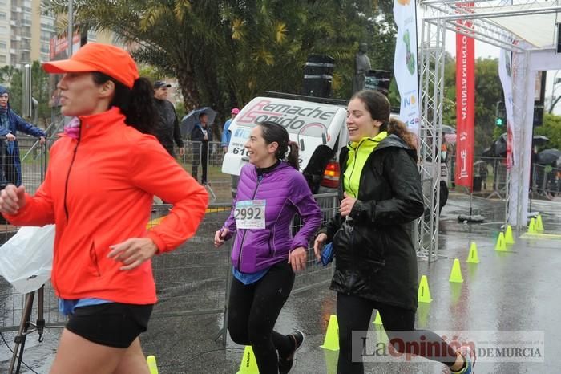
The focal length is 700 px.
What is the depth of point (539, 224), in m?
15.258
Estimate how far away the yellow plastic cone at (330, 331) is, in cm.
588.7
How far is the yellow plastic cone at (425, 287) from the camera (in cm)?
777.3
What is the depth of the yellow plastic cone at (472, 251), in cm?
1056.2
